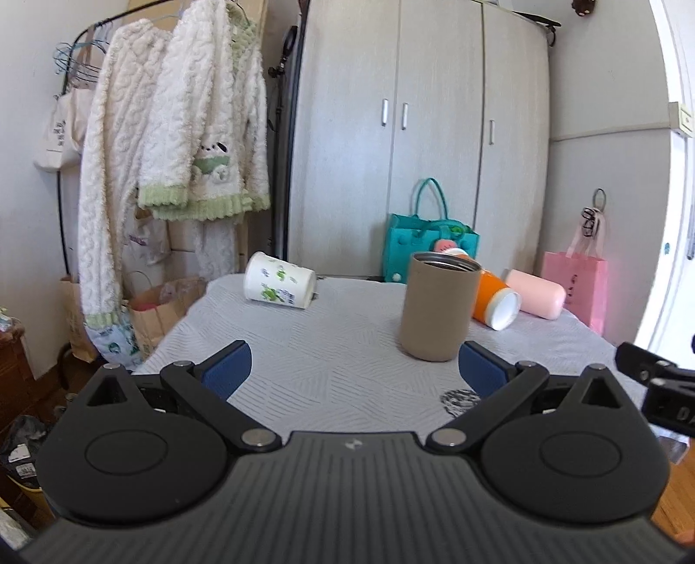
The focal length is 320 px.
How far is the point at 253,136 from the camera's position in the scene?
0.949 m

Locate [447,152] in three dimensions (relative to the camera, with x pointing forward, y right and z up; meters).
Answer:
(1.103, 0.350, 0.427)

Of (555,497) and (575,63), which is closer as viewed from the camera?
(555,497)

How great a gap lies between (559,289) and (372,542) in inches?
20.39

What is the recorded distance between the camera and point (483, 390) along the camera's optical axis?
0.376 feet

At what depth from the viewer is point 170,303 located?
925 millimetres

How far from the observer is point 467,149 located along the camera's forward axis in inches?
43.65

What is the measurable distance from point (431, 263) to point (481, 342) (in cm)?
12.6

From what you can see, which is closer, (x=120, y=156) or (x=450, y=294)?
(x=450, y=294)

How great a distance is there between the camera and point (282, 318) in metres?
0.398

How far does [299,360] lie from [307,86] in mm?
987

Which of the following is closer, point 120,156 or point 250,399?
point 250,399

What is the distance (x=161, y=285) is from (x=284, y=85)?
36.74 inches

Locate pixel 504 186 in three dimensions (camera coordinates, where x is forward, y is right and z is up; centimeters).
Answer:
(116.6, 61.1, 32.8)

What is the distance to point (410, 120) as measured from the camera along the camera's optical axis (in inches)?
41.67

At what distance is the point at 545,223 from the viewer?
48.21 inches

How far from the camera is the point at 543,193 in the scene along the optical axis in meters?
1.198

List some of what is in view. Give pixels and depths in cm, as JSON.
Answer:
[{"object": "pink cup", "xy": [537, 293], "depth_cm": 45.3}, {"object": "table", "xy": [330, 347], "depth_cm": 34.0}, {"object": "tan cup", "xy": [439, 306], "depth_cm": 30.4}, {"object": "orange cup", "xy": [498, 302], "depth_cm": 39.2}]
